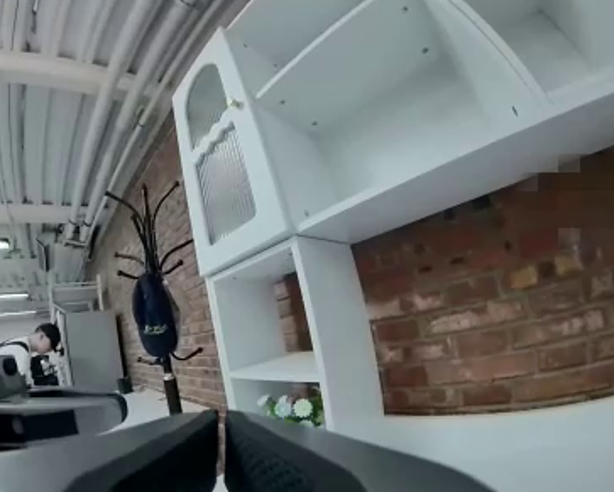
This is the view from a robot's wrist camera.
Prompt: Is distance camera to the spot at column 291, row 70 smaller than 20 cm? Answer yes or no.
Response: No.

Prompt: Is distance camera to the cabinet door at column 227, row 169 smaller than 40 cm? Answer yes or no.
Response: No.

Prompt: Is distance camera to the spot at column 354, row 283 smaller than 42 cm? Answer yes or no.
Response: No.

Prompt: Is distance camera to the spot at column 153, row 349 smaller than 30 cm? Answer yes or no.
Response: No.

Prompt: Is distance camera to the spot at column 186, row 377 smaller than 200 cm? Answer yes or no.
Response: Yes.

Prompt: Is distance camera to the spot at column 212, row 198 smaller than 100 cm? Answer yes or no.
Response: Yes.

